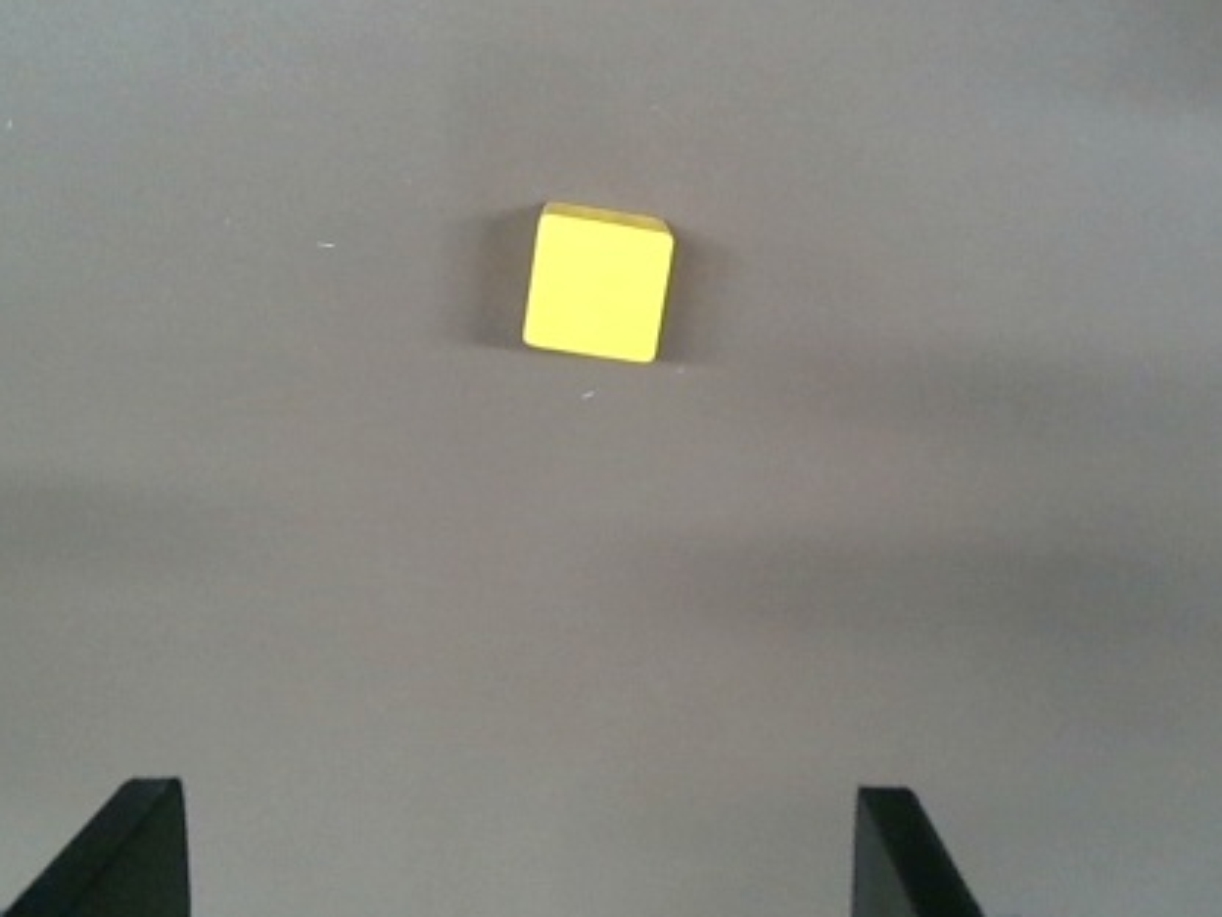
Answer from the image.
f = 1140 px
To pick up the yellow block at x=603, y=263, how wide is it across? Answer: Around 4.8 centimetres
